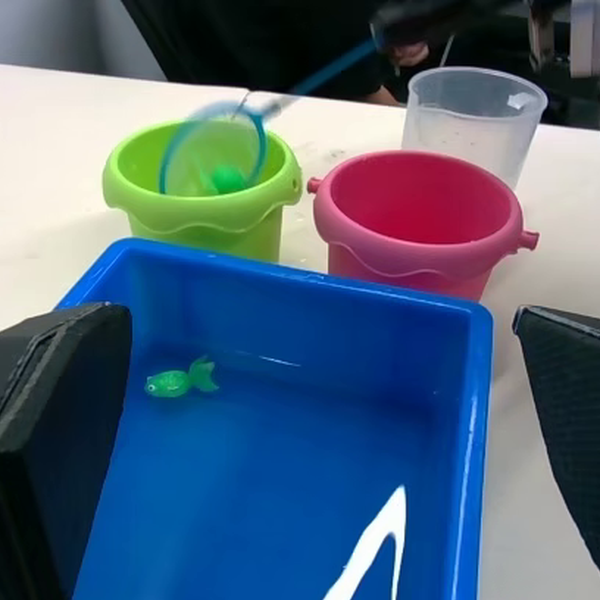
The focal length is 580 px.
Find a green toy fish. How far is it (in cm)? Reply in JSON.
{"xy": [171, 383], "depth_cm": 30.0}
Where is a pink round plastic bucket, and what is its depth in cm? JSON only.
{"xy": [427, 221], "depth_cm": 35.2}
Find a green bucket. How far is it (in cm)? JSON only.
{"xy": [233, 224], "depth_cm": 29.5}
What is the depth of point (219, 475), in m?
0.259
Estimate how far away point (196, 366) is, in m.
0.308
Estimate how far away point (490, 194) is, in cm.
31.7
